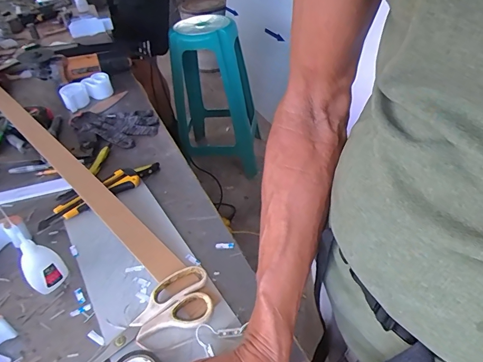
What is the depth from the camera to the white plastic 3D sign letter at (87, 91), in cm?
91.4
